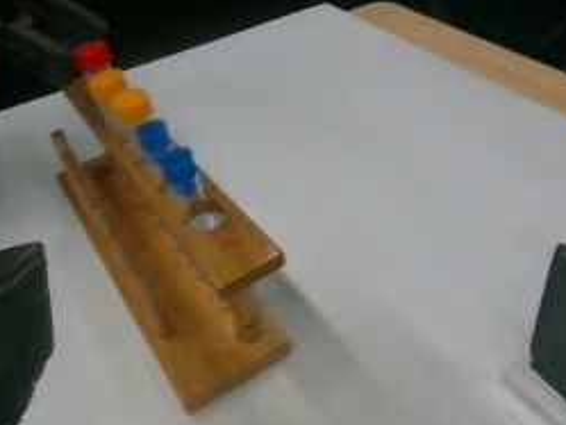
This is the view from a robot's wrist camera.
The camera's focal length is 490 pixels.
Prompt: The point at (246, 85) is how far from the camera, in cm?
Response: It's 51.4 cm away.

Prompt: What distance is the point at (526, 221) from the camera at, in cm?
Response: Looks like 35.3 cm.

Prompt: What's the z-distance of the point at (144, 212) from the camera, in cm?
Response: The point at (144, 212) sits about 35.4 cm away.

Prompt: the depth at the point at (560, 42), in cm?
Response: The camera is 147.4 cm from the point at (560, 42).

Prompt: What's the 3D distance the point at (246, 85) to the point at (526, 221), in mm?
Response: My estimate is 294 mm.

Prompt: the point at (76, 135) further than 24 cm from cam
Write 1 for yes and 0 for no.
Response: 1

